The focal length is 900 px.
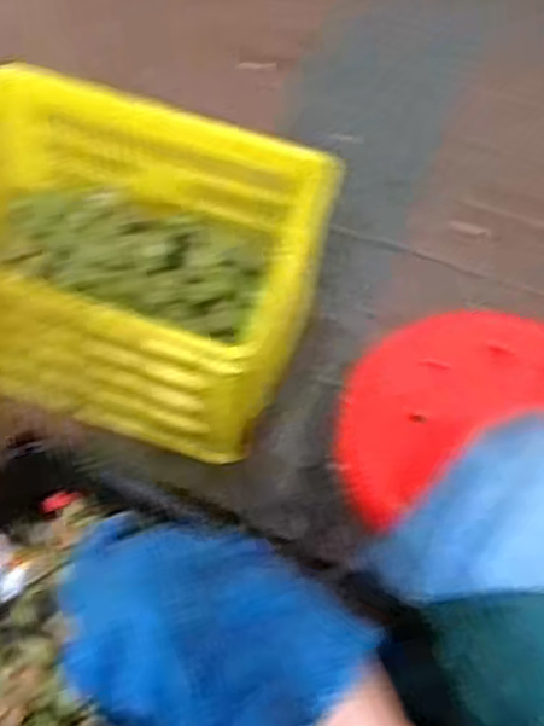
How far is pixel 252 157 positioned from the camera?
123.4cm

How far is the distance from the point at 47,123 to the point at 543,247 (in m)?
0.961

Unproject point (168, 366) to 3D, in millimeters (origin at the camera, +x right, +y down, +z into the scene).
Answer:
(-129, 4, 1111)

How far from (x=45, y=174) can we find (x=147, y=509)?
0.634m

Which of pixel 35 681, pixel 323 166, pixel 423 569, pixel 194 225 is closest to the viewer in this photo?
pixel 423 569

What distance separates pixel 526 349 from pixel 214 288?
1.665ft

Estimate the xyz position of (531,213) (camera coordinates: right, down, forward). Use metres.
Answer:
(0.493, -0.285, 1.745)

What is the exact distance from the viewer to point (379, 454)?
2.665 ft

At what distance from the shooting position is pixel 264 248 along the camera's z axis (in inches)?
50.38

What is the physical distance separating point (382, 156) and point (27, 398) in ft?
3.342

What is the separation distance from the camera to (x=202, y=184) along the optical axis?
129.4 centimetres

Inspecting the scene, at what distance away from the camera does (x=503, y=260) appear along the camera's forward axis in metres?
1.821

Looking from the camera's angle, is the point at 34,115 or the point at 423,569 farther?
the point at 34,115

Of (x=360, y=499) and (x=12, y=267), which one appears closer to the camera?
(x=360, y=499)

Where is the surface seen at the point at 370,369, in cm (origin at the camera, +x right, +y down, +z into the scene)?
(9.2, 0.6, 84.7)

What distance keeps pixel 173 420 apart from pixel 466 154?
94.7 cm

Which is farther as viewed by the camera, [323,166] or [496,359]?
[323,166]

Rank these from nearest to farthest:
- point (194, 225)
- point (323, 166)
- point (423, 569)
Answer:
point (423, 569)
point (323, 166)
point (194, 225)

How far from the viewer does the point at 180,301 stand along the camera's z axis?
50.04 inches

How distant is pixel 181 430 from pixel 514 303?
2.901ft

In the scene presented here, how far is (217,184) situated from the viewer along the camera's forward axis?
1283 mm

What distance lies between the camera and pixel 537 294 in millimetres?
1784

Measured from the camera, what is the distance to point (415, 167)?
6.167 feet
